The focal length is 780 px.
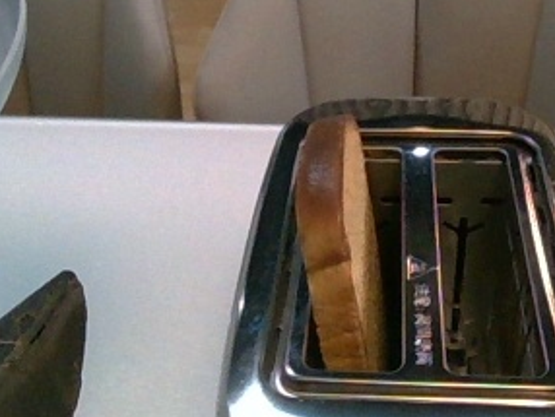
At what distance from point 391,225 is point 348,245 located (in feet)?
0.41

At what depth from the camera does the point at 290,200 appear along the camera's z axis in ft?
1.17

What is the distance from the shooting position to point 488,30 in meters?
0.84

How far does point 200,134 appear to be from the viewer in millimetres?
772

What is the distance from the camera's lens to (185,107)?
897 millimetres

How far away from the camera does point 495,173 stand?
0.38m

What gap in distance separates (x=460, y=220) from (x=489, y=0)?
507 mm

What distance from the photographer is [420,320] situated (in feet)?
0.96

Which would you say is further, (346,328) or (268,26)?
(268,26)

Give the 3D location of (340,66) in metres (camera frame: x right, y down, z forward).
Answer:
(0.072, -0.162, 0.870)

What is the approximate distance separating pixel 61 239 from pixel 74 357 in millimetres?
567

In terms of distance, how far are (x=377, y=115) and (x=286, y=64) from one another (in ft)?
1.51

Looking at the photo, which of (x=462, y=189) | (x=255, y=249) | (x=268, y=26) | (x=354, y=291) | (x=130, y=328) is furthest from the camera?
(x=268, y=26)

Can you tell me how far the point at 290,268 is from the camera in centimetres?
32.2

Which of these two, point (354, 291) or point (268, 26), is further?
point (268, 26)

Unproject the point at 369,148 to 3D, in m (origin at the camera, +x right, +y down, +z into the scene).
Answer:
(0.047, -0.031, 0.387)

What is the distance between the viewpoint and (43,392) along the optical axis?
3.60 inches

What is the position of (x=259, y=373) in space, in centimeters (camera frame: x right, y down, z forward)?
(-0.6, 5.8, 28.4)

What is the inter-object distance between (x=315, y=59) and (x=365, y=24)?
70 millimetres

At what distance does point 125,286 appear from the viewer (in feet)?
1.97

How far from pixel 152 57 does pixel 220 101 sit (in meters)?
0.12

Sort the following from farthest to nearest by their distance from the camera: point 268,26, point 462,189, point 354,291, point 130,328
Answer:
1. point 268,26
2. point 130,328
3. point 462,189
4. point 354,291
